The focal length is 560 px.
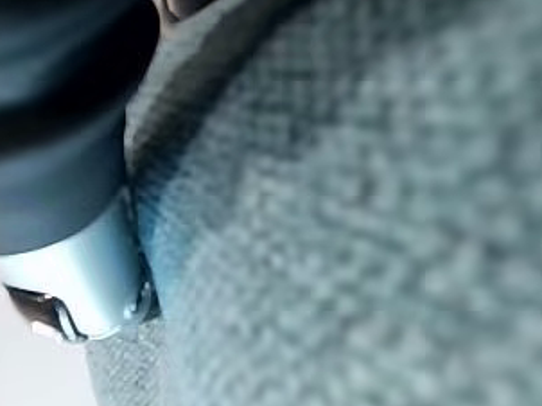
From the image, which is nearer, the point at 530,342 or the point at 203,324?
the point at 530,342

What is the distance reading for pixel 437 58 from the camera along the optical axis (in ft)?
0.208

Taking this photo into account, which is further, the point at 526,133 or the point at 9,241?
the point at 9,241

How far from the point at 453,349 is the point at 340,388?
0.048 ft

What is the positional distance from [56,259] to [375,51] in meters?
0.062

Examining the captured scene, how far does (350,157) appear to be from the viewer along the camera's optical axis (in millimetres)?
68

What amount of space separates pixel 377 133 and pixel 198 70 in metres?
0.030

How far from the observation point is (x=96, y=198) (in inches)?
3.35

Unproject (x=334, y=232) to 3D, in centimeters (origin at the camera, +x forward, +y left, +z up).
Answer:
(6.9, -0.7, -0.3)

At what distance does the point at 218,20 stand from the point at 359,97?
0.030 meters

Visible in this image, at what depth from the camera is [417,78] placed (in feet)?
0.210

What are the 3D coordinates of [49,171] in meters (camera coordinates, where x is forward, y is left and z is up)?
(0.069, 0.028, 0.004)

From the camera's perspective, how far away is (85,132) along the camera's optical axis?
0.063m

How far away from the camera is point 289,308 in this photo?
74 mm

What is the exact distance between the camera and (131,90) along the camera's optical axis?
0.069 meters

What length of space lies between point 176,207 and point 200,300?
0.049 feet

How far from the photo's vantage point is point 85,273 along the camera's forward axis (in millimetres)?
98

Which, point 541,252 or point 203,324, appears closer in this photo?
point 541,252

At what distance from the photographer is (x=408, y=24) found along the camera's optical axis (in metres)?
0.065

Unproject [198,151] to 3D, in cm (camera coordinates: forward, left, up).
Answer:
(8.4, 1.1, 0.8)

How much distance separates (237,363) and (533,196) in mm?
45
